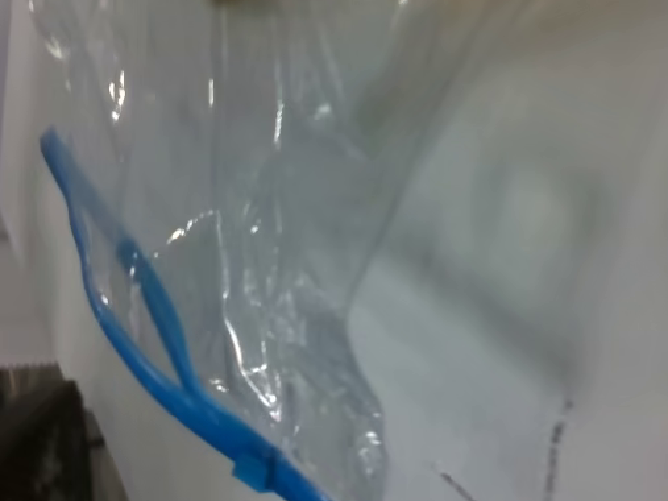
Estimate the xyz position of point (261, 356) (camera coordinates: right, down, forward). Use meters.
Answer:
(-0.029, 0.043, 0.327)

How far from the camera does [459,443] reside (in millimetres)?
222

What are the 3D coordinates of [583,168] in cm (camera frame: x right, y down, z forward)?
(5.8, -1.9, 18.3)

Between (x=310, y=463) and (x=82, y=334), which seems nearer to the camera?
(x=310, y=463)

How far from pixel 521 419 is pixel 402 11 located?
126 millimetres

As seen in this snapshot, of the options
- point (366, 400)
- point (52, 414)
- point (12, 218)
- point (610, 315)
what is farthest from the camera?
point (12, 218)

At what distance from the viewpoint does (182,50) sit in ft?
1.325

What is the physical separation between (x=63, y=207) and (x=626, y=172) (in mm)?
540

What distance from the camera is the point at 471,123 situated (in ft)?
0.712

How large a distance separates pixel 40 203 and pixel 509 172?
0.590 metres

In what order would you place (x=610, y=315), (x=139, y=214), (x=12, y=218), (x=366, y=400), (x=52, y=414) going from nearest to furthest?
(x=52, y=414)
(x=610, y=315)
(x=366, y=400)
(x=139, y=214)
(x=12, y=218)

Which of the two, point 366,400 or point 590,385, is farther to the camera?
point 366,400

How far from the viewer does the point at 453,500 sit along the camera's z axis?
22.4cm

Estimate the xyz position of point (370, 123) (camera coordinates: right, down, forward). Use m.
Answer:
(0.012, -0.042, 0.260)

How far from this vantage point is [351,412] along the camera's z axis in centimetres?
27.2

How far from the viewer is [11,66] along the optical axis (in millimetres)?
822

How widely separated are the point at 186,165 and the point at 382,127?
175 millimetres

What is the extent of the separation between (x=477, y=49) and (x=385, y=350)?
0.321ft

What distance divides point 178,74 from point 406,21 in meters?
0.199

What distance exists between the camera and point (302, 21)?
11.68 inches

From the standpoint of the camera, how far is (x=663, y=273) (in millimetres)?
164

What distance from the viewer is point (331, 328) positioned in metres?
0.284

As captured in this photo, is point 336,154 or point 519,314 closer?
point 519,314
